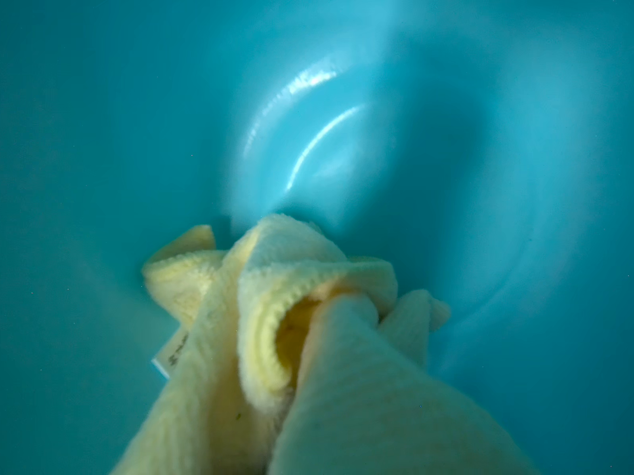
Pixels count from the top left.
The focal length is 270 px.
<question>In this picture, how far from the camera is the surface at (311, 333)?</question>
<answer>73mm.</answer>
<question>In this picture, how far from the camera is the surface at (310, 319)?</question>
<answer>79mm.</answer>
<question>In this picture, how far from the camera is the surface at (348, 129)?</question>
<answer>107mm.</answer>
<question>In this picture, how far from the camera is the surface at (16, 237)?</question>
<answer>74mm.</answer>
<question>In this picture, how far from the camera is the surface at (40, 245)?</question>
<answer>78mm.</answer>
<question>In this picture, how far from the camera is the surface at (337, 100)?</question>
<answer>103mm.</answer>
